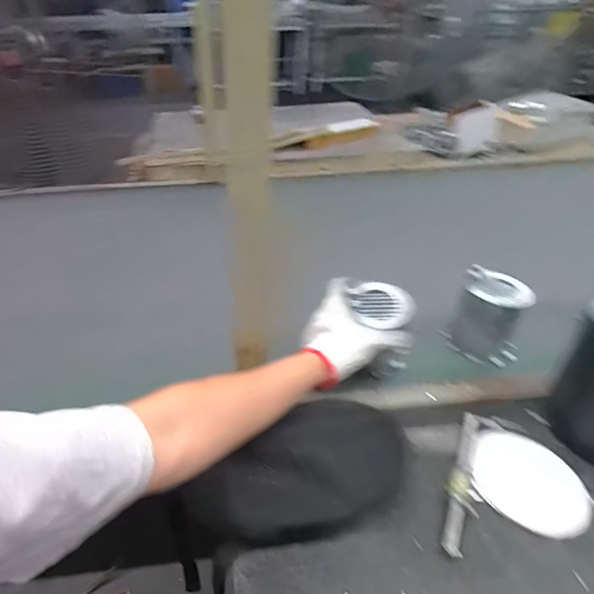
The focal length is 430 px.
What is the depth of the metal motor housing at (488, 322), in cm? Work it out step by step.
Edge pixels: (509, 275), (472, 362)
True size ~ 14.8 cm
Size in pixels = sqrt((509 - 472)**2 + (362 - 275)**2) = 95 px
Depth = focal length * true size / size in pixels = 430 * 14.8 / 95 = 67.0 cm
